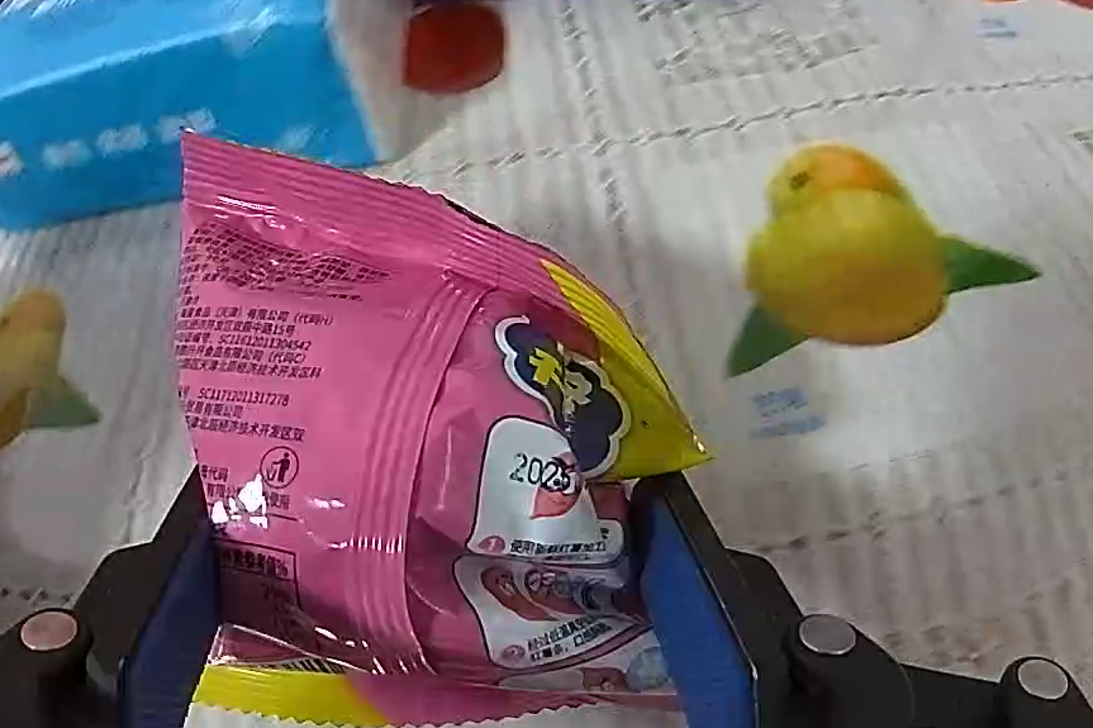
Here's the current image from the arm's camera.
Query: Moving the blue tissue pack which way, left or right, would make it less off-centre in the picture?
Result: Right.
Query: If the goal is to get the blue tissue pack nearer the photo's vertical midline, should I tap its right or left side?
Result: Left.
